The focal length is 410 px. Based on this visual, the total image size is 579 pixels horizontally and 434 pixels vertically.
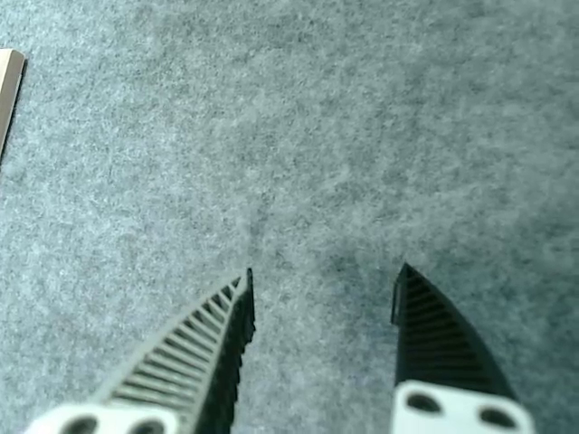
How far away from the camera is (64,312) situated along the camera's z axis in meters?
0.203

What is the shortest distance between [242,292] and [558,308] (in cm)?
9.2

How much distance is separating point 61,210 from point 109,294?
0.057m

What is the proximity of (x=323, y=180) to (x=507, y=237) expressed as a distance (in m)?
0.065

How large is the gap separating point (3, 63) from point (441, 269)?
0.855ft

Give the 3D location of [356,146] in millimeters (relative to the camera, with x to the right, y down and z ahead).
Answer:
(25, -27, 153)

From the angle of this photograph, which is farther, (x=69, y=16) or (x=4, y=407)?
(x=69, y=16)

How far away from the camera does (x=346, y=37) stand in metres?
0.160

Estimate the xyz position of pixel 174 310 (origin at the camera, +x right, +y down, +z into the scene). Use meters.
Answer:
(-0.049, 0.040, 0.176)

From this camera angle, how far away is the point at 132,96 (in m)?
0.205

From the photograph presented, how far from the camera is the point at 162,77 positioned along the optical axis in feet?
0.651

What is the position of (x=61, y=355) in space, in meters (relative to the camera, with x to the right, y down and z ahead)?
(-0.112, 0.067, 0.200)

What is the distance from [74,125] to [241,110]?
104 millimetres

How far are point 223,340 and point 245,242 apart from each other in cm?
7.6

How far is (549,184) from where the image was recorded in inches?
4.93

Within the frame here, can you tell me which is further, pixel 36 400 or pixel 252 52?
pixel 36 400

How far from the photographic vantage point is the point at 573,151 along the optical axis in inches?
4.88

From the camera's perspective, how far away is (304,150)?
0.161m

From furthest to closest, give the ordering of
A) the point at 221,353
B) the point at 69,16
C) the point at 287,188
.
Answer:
the point at 69,16 → the point at 287,188 → the point at 221,353

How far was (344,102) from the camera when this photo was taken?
0.157 m

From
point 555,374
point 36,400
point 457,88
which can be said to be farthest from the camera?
point 36,400

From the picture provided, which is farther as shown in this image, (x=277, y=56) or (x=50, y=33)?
(x=50, y=33)

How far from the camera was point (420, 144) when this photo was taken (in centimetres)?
14.3
